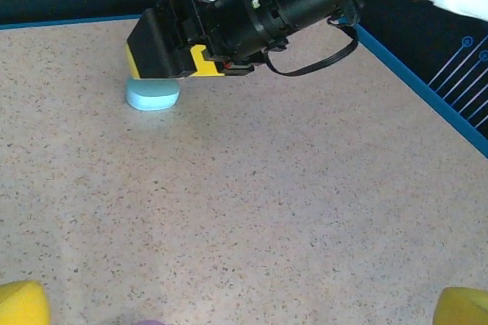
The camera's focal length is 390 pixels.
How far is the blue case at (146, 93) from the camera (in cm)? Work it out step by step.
Real size ~ 5.5 cm
Edge pixels: (126, 93), (178, 95)
Size in pixels = sqrt((178 - 126)**2 + (95 - 93)**2) = 52 px
Depth = focal length * real size / size in pixels = 390 * 5.5 / 52 = 41.2 cm
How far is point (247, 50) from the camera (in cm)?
33.8
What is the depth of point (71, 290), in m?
0.289
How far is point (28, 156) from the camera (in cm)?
34.7
